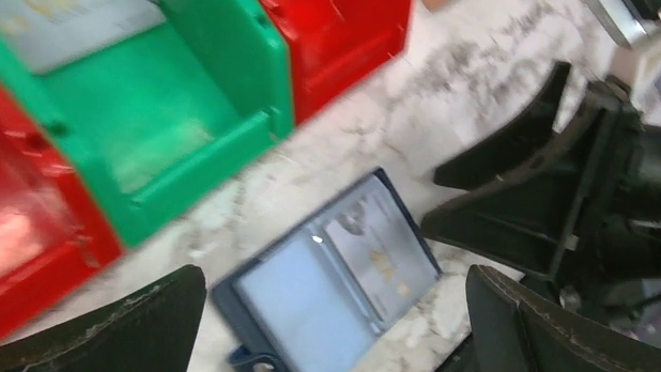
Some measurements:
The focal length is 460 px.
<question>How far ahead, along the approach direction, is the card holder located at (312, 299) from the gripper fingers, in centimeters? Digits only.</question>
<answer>7.5</answer>
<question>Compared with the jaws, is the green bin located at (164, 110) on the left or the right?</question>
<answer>left</answer>
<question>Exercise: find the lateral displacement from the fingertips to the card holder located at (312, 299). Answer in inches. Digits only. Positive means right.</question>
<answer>-0.9</answer>
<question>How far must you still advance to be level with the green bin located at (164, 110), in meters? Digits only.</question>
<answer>0.150</answer>
